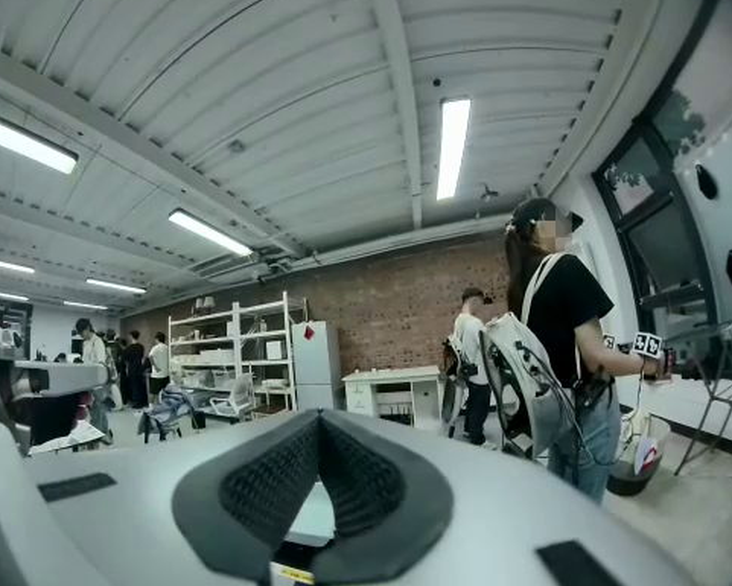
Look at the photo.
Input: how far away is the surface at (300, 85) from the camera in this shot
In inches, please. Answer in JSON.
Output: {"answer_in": 50.3}
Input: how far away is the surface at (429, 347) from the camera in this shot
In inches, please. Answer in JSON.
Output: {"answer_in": 129.1}
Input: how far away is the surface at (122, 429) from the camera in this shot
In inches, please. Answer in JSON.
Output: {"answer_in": 77.3}
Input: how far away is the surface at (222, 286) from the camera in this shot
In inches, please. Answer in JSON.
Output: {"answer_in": 166.4}
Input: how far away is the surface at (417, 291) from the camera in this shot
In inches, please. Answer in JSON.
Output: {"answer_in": 136.4}
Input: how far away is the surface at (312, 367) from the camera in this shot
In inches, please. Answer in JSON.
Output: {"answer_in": 117.2}
